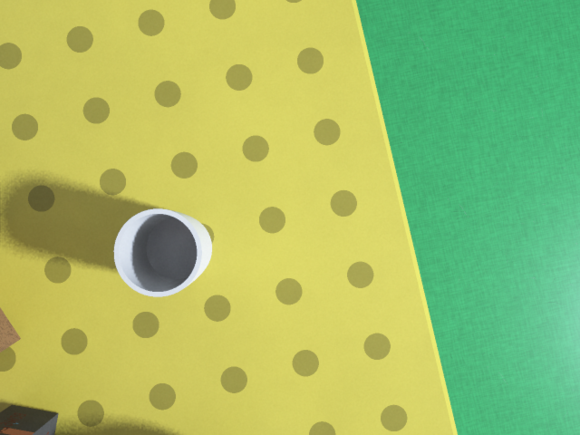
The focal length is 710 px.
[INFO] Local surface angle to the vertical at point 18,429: 0°
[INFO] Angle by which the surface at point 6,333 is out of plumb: 0°
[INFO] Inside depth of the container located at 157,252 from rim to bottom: 4.1 centimeters
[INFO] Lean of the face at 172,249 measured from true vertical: 90°
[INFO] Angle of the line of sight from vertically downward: 1°
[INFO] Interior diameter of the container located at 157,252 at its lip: 2.7 centimeters
